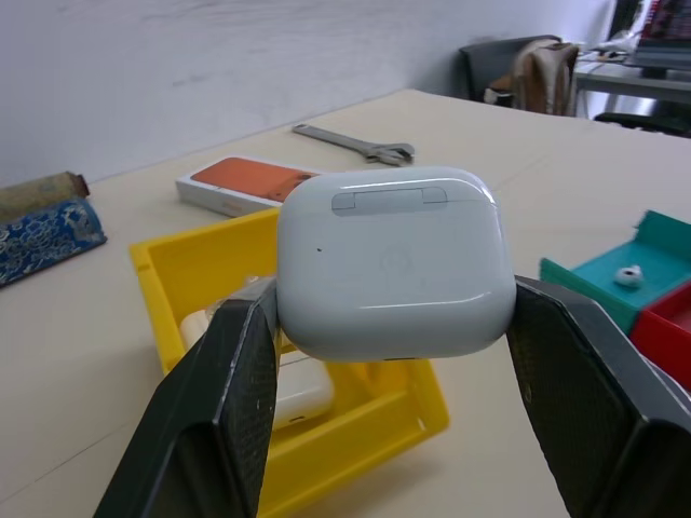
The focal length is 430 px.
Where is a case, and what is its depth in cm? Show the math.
Position in the image: (396, 262)
Opposite edges: (276, 270), (510, 258)
Apparent size = sqrt((510 - 276)^2 + (270 - 258)^2) = 234 px
Real size: about 5.2 cm
Depth = focal length * real size / apparent size = 430 * 5.2 / 234 = 9.6 cm
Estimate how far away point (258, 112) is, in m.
0.788
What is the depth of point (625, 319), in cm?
27.7
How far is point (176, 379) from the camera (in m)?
0.066
